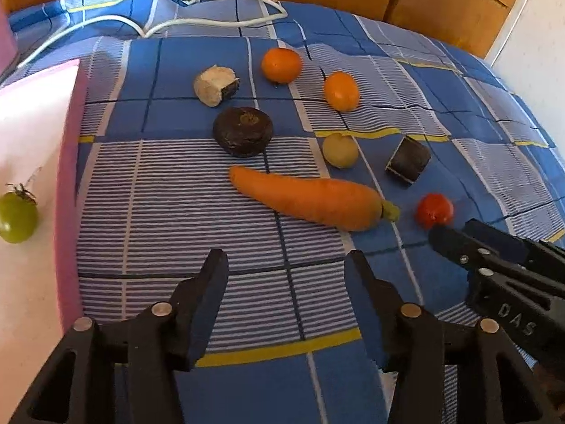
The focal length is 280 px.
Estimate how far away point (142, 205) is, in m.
0.159
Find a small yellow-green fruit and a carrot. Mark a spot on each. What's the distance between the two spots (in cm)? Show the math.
Small yellow-green fruit: pixel (339, 150), depth ≈ 20.1 cm
Carrot: pixel (314, 199), depth ≈ 16.2 cm
Gap in the image plane ≈ 4.1 cm
Depth gap = 20.1 - 16.2 = 3.9 cm
Distance = sqrt(gap in the image plane^2 + depth gap^2) = sqrt(4.1^2 + 3.9^2) = 5.7 cm
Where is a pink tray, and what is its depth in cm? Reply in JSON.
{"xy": [70, 156], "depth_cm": 14.6}
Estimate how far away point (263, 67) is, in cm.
25.2
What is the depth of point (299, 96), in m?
0.260
